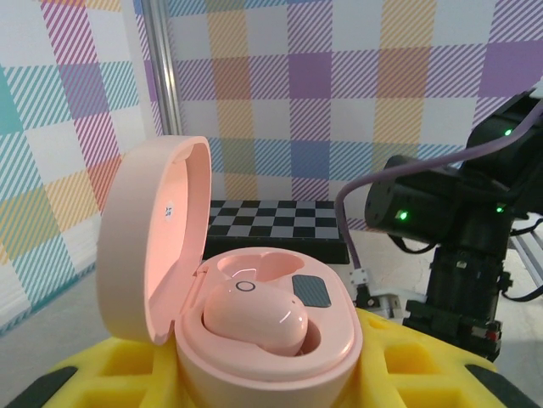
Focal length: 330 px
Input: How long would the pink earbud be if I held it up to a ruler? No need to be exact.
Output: 0.02 m
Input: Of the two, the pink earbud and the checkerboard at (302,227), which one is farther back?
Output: The checkerboard
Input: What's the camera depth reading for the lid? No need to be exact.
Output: 0.05 m
